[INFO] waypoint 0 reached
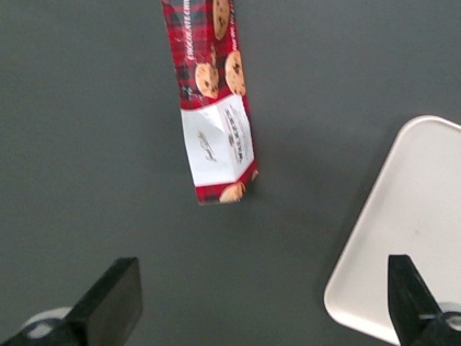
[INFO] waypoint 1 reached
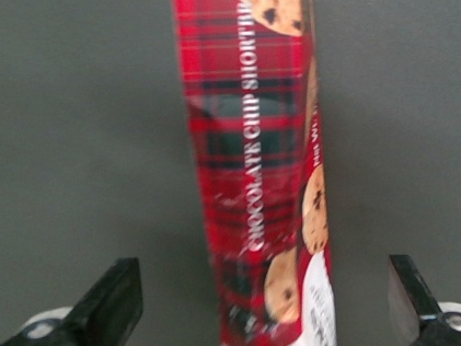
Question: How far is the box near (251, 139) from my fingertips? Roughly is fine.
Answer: Approx. 5 cm

